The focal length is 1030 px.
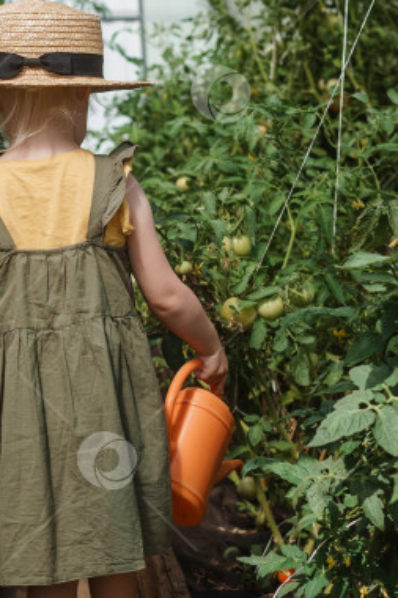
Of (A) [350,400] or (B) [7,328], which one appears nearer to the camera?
(A) [350,400]

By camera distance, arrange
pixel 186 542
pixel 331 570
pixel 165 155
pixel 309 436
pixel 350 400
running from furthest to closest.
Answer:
pixel 165 155
pixel 186 542
pixel 309 436
pixel 331 570
pixel 350 400

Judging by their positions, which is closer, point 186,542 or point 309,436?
point 309,436

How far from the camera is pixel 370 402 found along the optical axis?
153 cm

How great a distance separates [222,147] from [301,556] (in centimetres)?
124

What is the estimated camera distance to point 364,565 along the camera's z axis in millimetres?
1737

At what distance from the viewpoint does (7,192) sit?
184 centimetres

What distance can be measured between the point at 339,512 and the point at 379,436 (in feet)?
1.06

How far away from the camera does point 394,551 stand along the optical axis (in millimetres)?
1753

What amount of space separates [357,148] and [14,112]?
107cm

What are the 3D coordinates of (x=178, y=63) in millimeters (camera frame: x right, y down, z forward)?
(-80, -911, 4069)

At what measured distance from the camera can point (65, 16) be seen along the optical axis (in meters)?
1.91

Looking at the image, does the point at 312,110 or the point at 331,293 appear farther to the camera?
the point at 312,110

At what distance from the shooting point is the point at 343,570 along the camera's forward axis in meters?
1.77

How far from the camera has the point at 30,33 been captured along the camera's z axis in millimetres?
1884

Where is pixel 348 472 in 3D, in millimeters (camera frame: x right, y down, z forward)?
(239, 277, 1632)

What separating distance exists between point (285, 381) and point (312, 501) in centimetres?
96

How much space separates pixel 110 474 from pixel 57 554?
0.56ft

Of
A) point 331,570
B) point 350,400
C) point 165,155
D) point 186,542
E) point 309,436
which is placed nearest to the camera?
point 350,400

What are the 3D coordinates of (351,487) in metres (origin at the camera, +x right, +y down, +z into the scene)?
(0.25, 0.30, 1.64)

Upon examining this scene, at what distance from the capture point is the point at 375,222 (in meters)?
1.94

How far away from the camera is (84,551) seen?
1.81m

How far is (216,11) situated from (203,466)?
8.08ft
